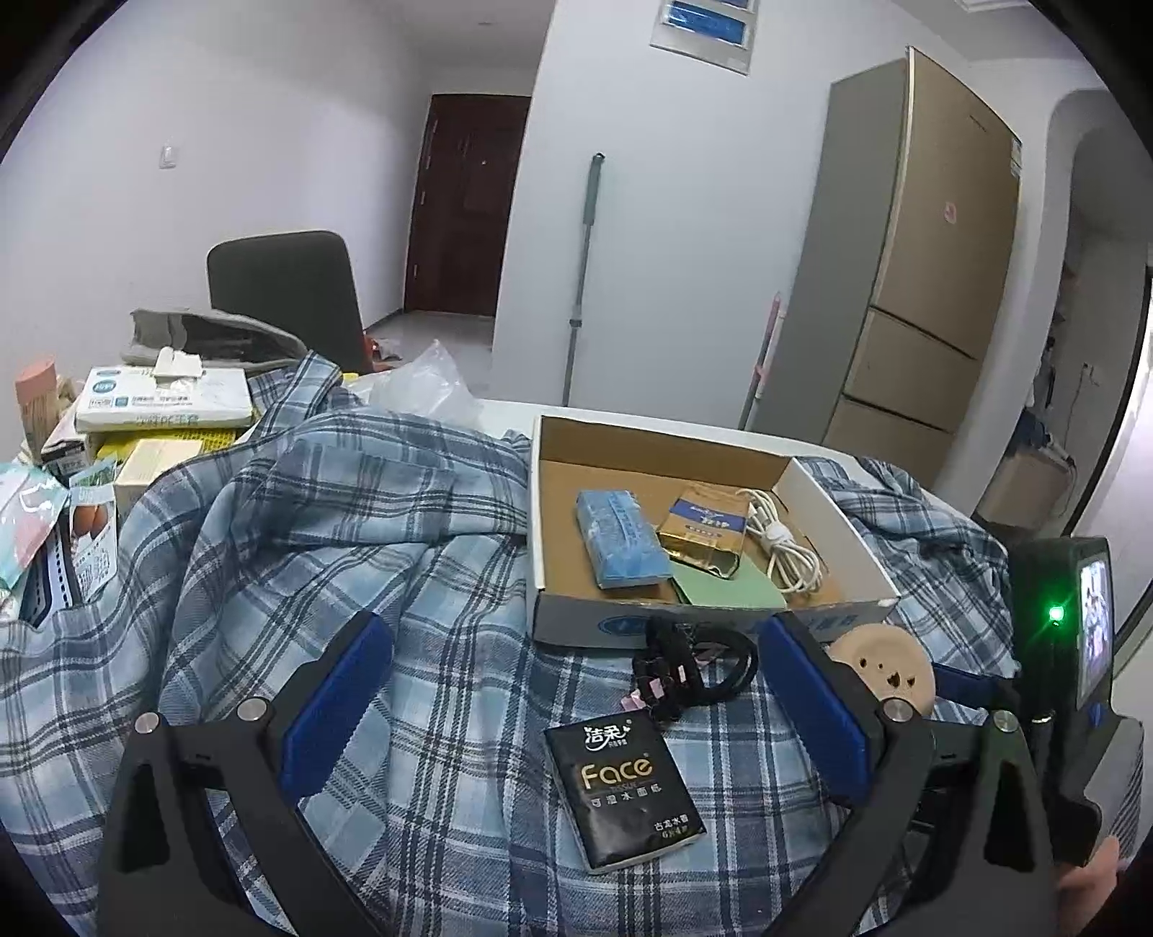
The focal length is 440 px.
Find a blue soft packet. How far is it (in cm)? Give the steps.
Location: (622, 545)
Endpoints: (585, 547), (652, 527)
Size in the image = √((652 − 585)² + (547 − 527)²) = 70 px
Physical size ≈ 4.1 cm
Depth = focal length × physical size / size in the image = 440 × 4.1 / 70 = 25.8 cm
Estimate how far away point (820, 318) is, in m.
1.08
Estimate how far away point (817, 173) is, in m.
1.02
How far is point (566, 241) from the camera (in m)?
1.19
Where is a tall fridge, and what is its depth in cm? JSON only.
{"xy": [898, 287], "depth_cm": 78.8}
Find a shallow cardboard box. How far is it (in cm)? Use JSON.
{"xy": [574, 453], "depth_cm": 35.1}
